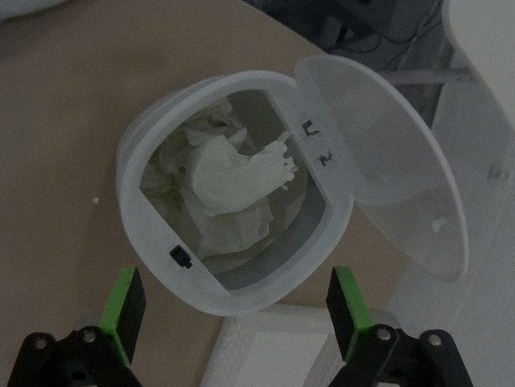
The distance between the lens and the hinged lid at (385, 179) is 13.2 cm.
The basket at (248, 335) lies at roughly 34.3 cm from the camera.
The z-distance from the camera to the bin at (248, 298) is 20.0 cm.
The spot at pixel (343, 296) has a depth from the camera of 11.8 cm.
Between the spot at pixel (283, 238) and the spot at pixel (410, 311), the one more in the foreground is the spot at pixel (283, 238).
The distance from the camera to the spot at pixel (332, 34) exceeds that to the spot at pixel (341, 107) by 115.4 cm.
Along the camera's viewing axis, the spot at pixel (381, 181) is 13.7 cm out.
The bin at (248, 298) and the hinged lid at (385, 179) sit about 11.5 cm from each other.
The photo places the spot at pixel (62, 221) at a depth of 25.7 cm.
